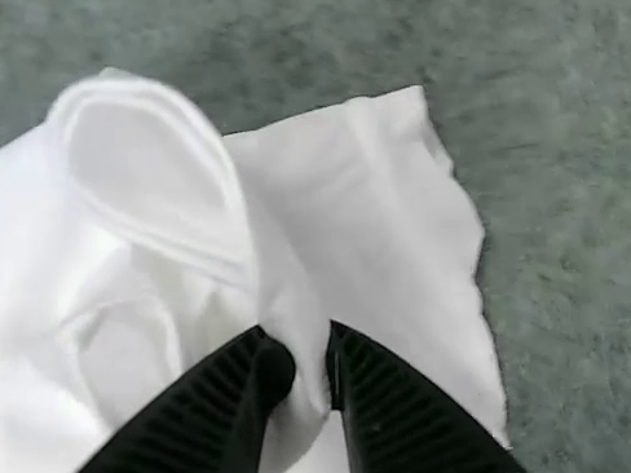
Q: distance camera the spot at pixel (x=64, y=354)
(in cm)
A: The depth is 15.5 centimeters.
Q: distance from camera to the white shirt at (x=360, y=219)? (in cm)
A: Depth: 19.2 centimeters.
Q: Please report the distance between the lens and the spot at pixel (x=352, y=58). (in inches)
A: 8.1 inches, roughly.
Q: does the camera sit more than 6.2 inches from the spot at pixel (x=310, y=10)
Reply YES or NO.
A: YES.
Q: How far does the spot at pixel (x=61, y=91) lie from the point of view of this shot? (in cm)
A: I'd say 18.7 centimeters.
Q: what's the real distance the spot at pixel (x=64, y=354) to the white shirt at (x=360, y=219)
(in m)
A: 0.095 meters or so.
